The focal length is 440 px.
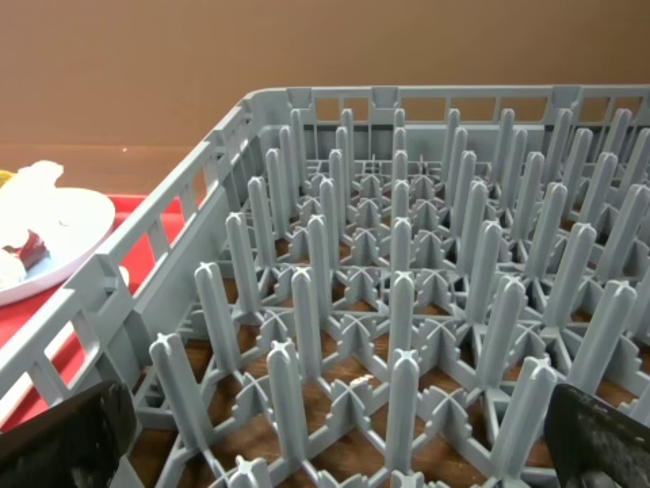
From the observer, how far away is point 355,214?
405mm

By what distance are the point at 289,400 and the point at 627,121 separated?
16.02 inches

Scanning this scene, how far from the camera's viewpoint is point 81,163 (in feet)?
2.003

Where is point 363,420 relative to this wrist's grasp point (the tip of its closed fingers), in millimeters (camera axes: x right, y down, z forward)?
(19, 62, 143)

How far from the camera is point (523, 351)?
0.269m

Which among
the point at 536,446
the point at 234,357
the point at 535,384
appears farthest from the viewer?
the point at 234,357

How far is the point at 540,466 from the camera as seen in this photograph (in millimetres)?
222

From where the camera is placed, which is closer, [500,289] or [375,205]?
[500,289]

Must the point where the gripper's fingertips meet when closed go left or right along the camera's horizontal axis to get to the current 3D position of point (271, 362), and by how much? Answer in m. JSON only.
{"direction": "left", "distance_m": 0.024}

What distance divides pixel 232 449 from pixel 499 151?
36.2cm

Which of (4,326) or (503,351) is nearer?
(503,351)

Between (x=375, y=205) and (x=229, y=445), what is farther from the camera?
(x=375, y=205)

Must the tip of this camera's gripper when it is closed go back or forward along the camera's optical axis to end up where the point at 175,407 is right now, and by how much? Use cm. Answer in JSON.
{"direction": "forward", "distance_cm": 11.5}

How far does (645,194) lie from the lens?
28.1cm

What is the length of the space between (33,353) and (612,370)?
31.5 centimetres

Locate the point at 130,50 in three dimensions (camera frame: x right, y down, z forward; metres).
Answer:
(-0.258, -0.257, 0.586)

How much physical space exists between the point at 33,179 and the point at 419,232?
1.104 feet

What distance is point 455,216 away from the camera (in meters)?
0.376

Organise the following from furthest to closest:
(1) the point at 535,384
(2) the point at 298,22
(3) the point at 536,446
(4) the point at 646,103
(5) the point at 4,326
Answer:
(2) the point at 298,22, (4) the point at 646,103, (5) the point at 4,326, (3) the point at 536,446, (1) the point at 535,384

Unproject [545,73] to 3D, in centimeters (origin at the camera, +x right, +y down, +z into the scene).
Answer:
(26.4, -20.4, 51.6)

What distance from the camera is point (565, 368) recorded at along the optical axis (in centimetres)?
26.5

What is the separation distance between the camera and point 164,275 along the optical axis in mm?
292

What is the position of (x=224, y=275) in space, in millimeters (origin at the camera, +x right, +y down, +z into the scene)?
(-81, 26, 359)

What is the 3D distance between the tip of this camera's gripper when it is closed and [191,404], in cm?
14.1

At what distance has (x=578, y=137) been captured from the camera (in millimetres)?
368

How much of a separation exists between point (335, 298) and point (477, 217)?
0.391 ft

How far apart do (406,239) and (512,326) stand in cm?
8.2
